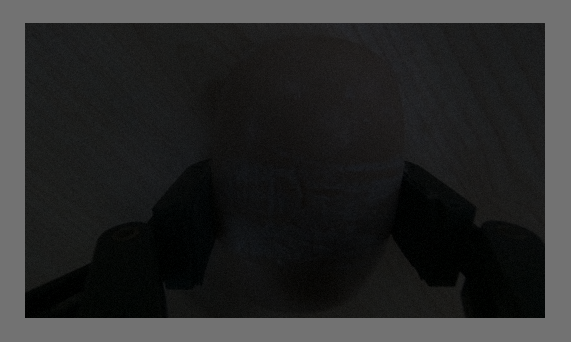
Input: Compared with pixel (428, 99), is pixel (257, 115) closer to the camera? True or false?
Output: true
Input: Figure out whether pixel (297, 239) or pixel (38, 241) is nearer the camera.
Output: pixel (297, 239)
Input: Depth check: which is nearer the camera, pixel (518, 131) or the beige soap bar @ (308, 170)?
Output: the beige soap bar @ (308, 170)
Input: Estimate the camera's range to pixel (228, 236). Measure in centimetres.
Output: ~7.8 centimeters
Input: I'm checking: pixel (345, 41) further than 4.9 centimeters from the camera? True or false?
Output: true
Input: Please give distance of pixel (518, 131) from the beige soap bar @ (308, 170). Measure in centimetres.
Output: ~8.1 centimeters
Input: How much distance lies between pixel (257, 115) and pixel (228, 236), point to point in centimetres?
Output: ~3.6 centimeters
